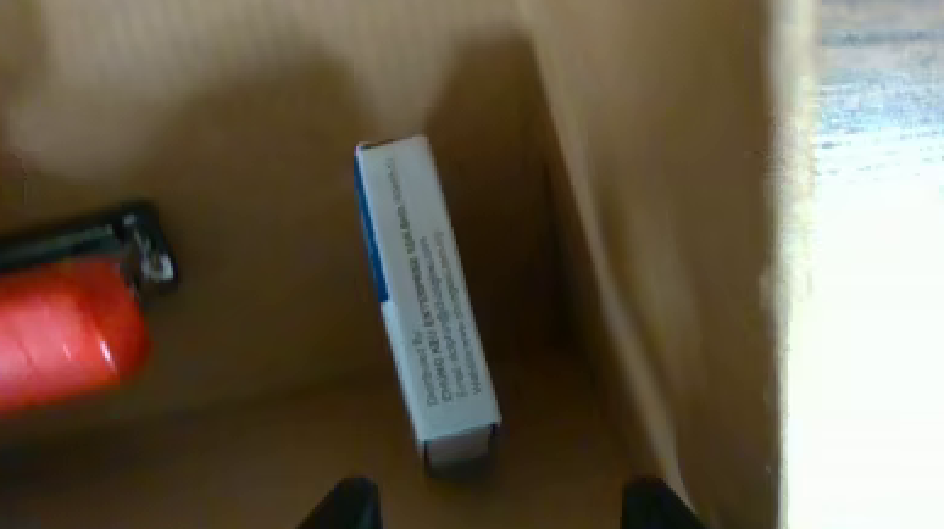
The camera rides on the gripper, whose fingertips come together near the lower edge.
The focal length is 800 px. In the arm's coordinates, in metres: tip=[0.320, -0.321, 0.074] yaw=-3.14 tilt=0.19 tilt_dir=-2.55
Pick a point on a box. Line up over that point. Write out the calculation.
Box: at (408, 237)
Spot straight below the gripper: (475, 394)
Error right in the image: about -0.009 m
Error up in the image: about 0.019 m
Image right, in the arm's axes = (cos(yaw), sin(yaw)) = (cos(-3.14), sin(-3.14)) = (-1.000, -0.002)
Image up, in the arm's axes = (-sin(yaw), cos(yaw)) = (0.002, -1.000)
Move = error right * image right + error up * image up = -0.009 * (-1.000, -0.002) + 0.019 * (0.002, -1.000) = (0.009, -0.019) m
Goal = tip + move = (0.320, -0.321) + (0.009, -0.019) = (0.329, -0.340) m
Distance to move = sqrt(0.009^2 + (-0.019)^2) = 0.021 m
Lined up before the move (within 0.02 m)? 0.021 >= 0.02, so no
